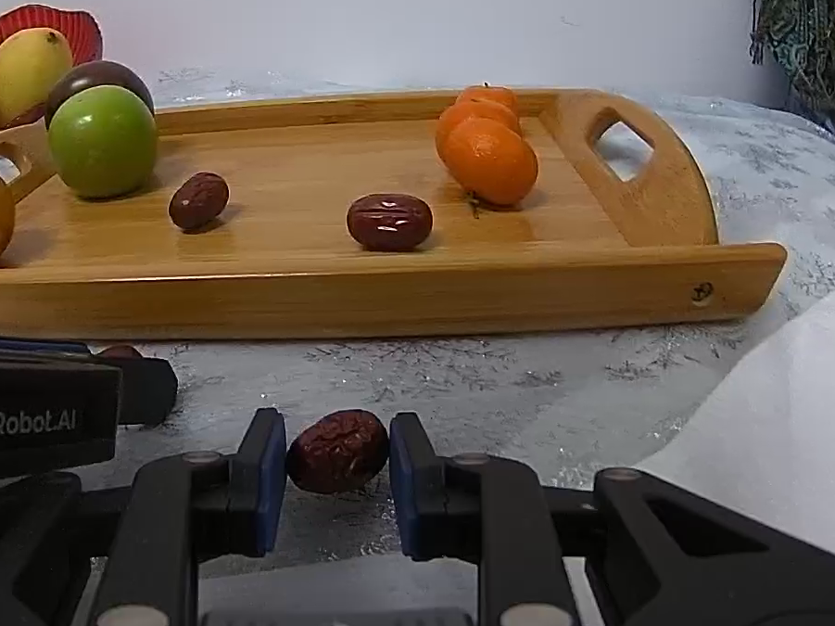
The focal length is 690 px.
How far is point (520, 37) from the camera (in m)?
0.726
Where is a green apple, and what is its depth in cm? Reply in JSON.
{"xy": [101, 134], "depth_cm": 32.7}
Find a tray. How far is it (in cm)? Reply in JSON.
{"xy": [214, 275], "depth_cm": 21.8}
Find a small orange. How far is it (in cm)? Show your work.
Pixel: (487, 159)
Edge pixels: (449, 134), (531, 188)
Size in the image = sqrt((531 - 449)^2 + (188 - 134)^2) = 98 px
True size: about 4.2 cm
Distance from the camera = focal length * true size / size in the image = 690 * 4.2 / 98 = 29.6 cm
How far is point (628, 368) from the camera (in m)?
0.199
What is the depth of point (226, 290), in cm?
21.9
